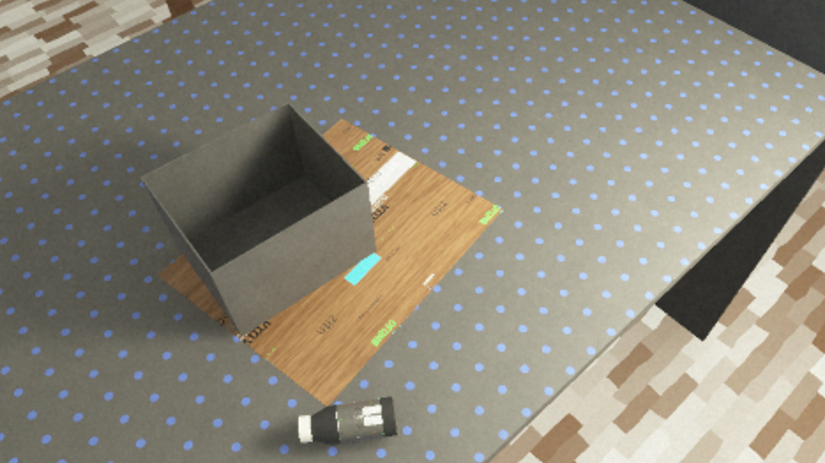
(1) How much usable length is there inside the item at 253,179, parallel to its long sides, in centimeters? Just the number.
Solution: 21.3
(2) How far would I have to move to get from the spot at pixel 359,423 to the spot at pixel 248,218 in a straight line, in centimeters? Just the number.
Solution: 37.8
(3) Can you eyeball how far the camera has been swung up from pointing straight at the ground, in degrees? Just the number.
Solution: 37
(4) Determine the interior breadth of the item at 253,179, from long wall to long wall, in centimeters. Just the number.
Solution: 18.2
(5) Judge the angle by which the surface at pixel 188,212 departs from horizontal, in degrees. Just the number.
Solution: 90
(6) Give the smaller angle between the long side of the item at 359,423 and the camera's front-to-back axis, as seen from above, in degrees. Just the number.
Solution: 84
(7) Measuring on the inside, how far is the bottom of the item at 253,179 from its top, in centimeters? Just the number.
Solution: 14.6
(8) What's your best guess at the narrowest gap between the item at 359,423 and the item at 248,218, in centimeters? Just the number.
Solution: 15.0
